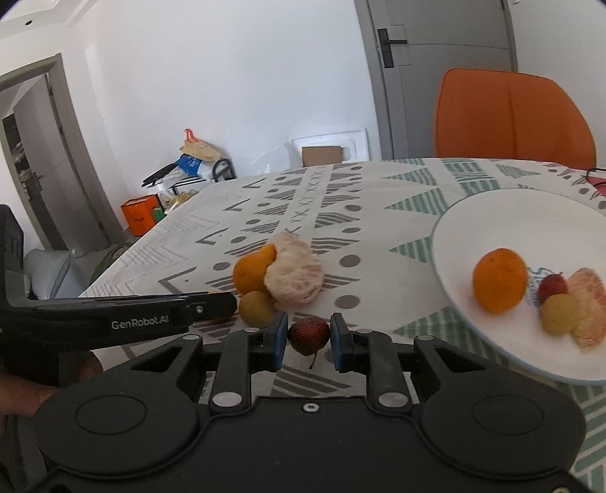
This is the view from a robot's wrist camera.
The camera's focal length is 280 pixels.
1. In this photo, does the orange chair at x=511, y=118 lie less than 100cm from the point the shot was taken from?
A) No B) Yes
B
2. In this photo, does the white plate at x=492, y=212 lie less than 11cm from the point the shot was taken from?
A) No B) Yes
A
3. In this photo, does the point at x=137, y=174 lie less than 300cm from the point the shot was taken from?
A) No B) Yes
B
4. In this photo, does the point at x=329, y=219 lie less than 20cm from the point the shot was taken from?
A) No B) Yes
A
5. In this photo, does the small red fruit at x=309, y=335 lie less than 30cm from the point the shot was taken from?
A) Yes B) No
A
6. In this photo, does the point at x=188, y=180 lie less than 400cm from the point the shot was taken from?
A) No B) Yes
B
